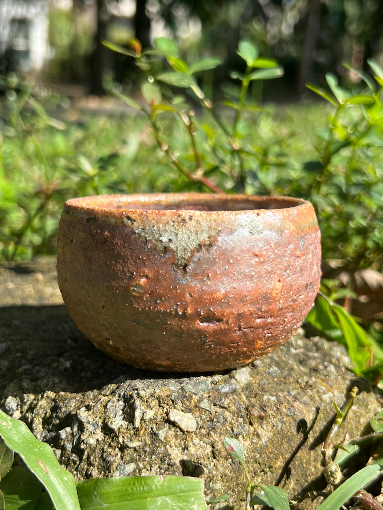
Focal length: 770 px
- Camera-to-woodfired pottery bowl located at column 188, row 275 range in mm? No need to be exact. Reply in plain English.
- Somewhere near 233 mm.
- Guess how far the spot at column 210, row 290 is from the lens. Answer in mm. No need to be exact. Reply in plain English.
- I'd say 234 mm.
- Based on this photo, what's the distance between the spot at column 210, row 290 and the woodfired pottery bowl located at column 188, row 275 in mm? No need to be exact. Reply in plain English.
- It's about 8 mm.
